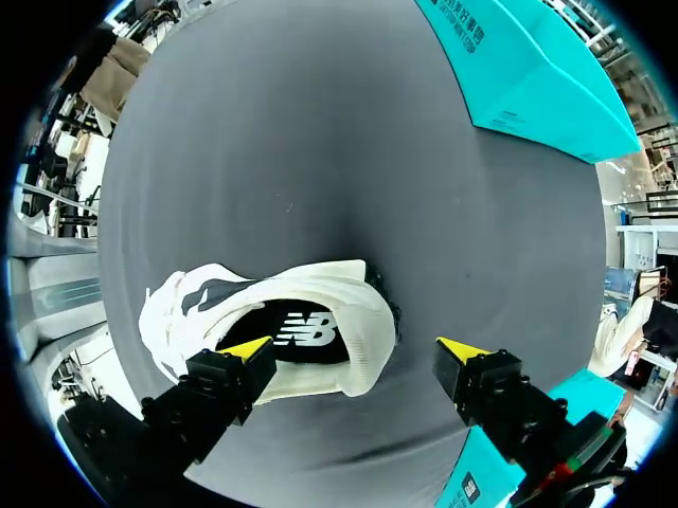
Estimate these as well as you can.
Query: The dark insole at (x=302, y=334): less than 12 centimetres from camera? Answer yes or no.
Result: No.
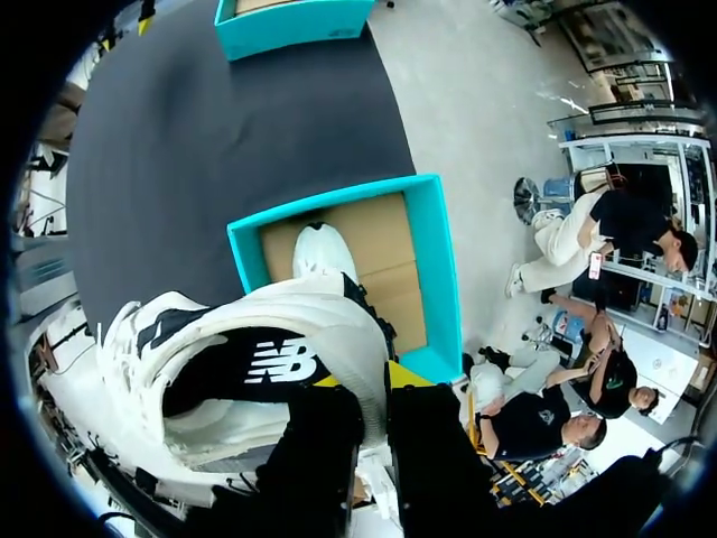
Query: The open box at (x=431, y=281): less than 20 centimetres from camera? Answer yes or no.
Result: No.
